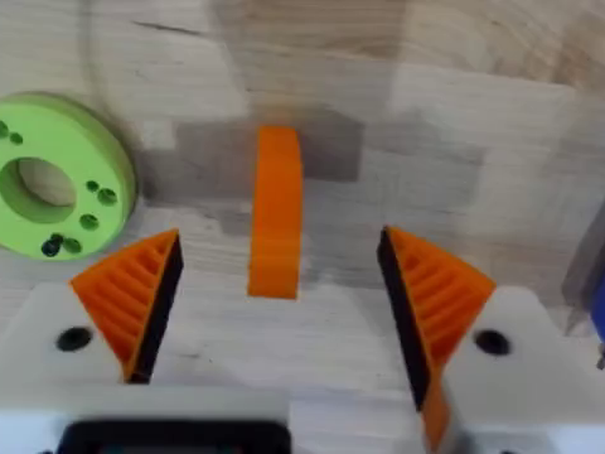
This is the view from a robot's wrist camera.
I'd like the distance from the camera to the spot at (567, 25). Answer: About 0.221 metres from the camera.
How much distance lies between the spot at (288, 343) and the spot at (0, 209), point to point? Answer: Straight line: 0.192 metres.
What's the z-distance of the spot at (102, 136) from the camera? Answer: It's 0.220 metres away.
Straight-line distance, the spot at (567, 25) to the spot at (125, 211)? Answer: Roughly 0.232 metres.
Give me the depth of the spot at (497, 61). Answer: I'd estimate 0.227 metres.
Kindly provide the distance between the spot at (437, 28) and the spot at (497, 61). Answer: Approximately 0.034 metres.
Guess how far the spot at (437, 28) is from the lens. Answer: 0.217 metres or so.
